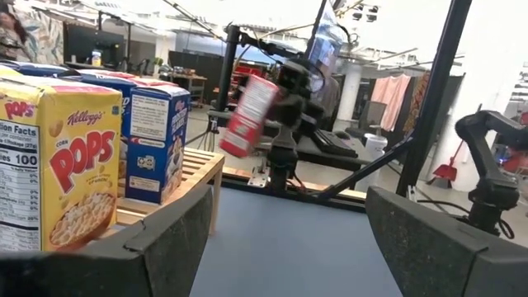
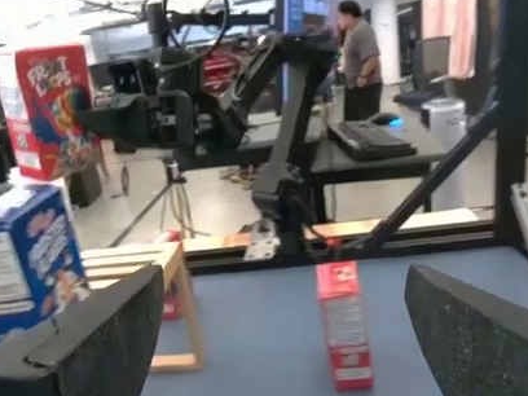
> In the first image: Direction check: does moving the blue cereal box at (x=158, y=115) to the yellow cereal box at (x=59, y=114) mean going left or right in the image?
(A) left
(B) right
(A) left
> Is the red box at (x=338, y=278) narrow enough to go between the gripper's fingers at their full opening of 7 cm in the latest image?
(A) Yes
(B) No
(A) Yes
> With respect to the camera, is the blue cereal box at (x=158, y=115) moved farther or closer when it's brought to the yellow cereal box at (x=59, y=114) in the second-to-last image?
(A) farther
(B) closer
(B) closer
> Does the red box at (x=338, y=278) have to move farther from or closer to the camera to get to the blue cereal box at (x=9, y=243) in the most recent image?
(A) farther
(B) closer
(B) closer
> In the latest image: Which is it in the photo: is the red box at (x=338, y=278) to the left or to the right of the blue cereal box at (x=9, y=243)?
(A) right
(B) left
(A) right
